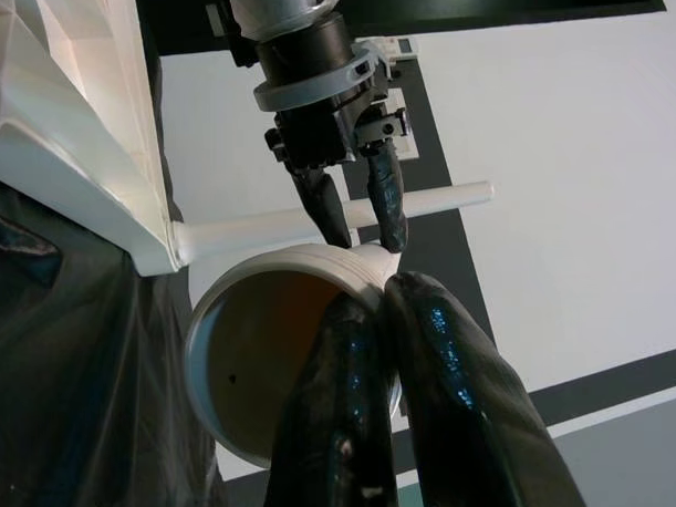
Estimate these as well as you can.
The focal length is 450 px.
Could you estimate how far pixel (344,301) is from the camera?
=> 8.8 centimetres
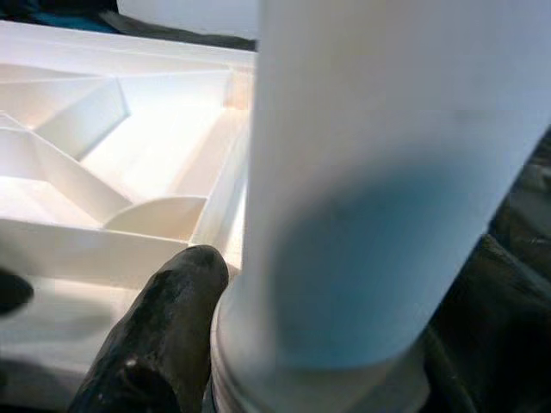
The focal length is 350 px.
Could you estimate how far pixel (205,113) is from the camera?
=> 28.4 centimetres
